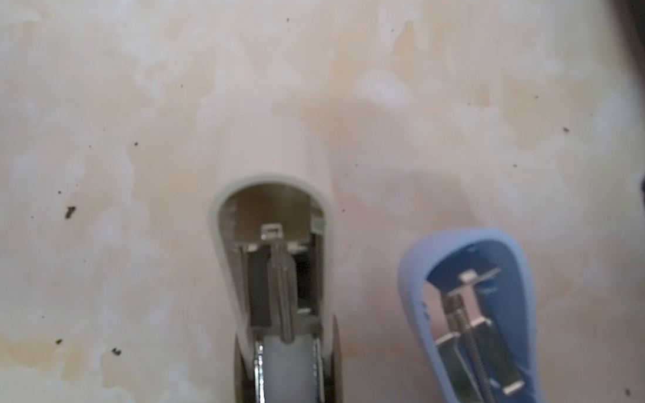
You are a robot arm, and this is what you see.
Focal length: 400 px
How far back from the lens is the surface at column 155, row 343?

118 millimeters

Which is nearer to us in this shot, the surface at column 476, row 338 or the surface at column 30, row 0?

The surface at column 476, row 338

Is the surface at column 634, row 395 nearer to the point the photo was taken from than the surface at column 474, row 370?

Nope

